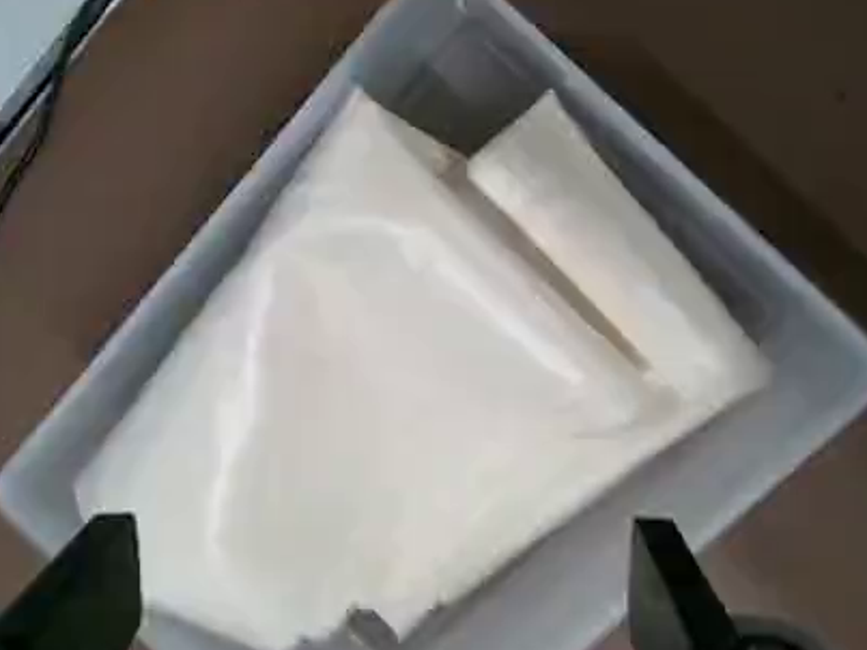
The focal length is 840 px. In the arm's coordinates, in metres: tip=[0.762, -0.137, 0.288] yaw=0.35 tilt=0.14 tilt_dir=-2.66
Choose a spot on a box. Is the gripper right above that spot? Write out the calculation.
Box: pixel (782, 382)
Where the gripper would land: (495, 303)
Offset right in the picture: about 0.128 m
Offset up in the picture: about -0.039 m
Picture right, in the arm's axes = (cos(yaw), sin(yaw)) = (cos(0.35), sin(0.35)) = (0.939, 0.343)
Picture up, in the arm's axes = (-sin(yaw), cos(yaw)) = (-0.343, 0.939)
Move = offset right * picture right + offset up * picture up = 0.128 * (0.939, 0.343) + (-0.039) * (-0.343, 0.939) = (0.134, 0.007) m
Target = tip + move = (0.762, -0.137) + (0.134, 0.007) = (0.896, -0.130) m
Distance to move = sqrt(0.134^2 + 0.007^2) = 0.134 m
Lined up (within 0.02 m)? 0.134 >= 0.02, so no
